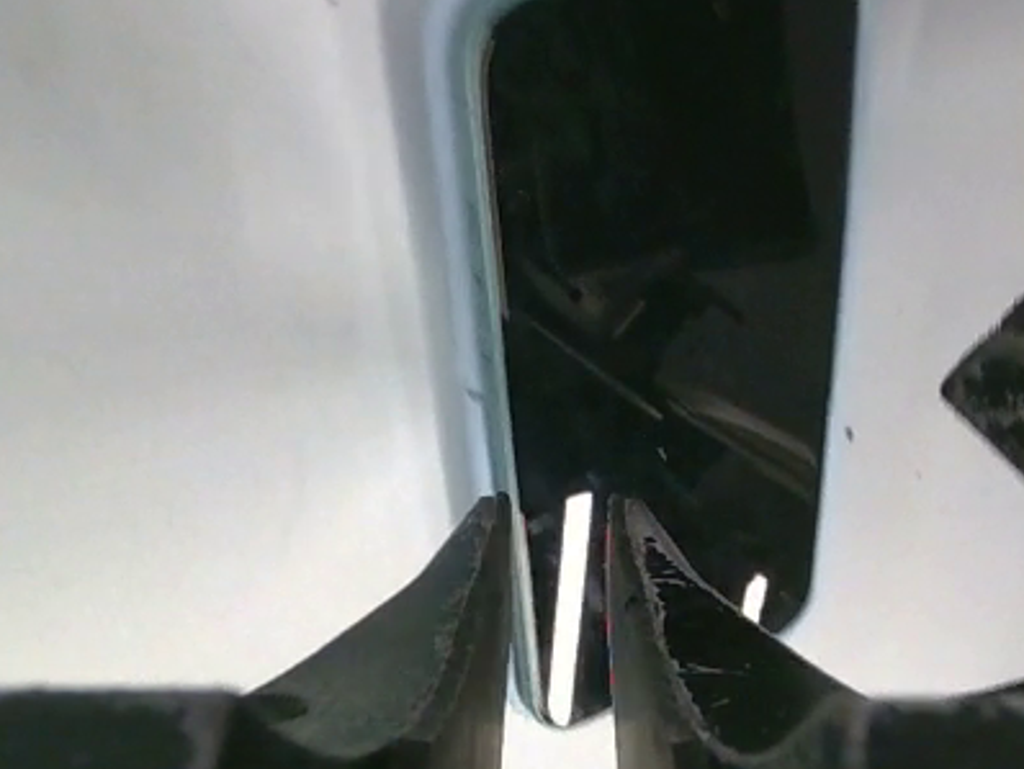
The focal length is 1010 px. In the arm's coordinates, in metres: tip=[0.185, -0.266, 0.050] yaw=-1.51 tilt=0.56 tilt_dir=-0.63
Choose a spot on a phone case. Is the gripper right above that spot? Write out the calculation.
Phone case: pixel (454, 163)
Going straight down, the gripper lands at: (478, 407)
Error right in the image ≈ -0.001 m
Error up in the image ≈ 0.044 m
Image right, in the arm's axes = (cos(yaw), sin(yaw)) = (cos(-1.51), sin(-1.51)) = (0.061, -0.998)
Image up, in the arm's axes = (-sin(yaw), cos(yaw)) = (0.998, 0.061)
Move = error right × image right + error up × image up = -0.001 × (0.061, -0.998) + 0.044 × (0.998, 0.061) = (0.044, 0.004) m
New position = tip + move = (0.185, -0.266) + (0.044, 0.004) = (0.229, -0.262) m
Length of the move = √(0.044² + 0.004²) = 0.044 m
Lined up (within 0.02 m)? 0.044 ≥ 0.02, so no
